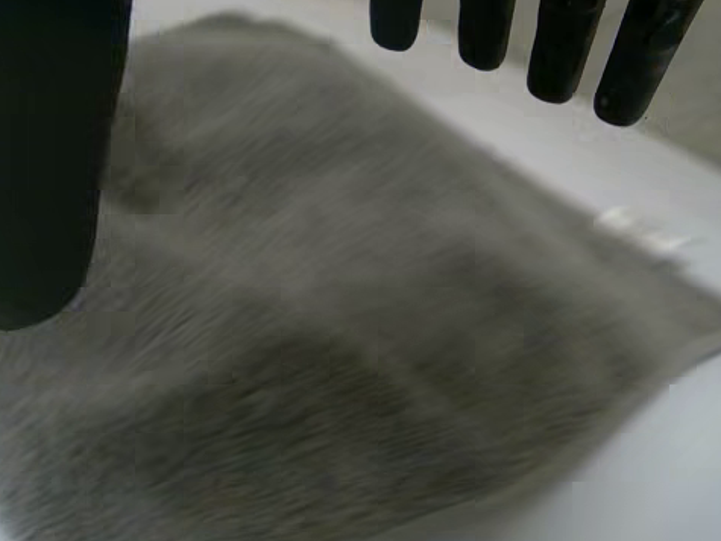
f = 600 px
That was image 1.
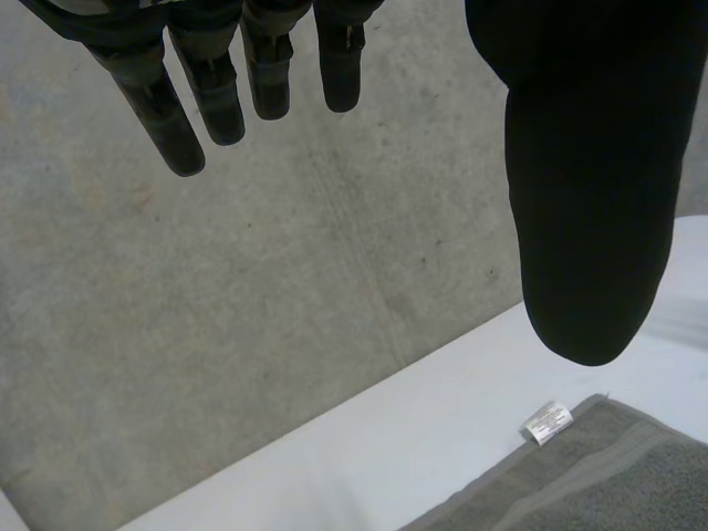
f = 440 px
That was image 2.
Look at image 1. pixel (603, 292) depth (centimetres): 29
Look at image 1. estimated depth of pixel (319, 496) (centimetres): 16
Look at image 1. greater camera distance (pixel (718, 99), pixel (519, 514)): pixel (718, 99)
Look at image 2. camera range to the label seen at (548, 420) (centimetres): 45
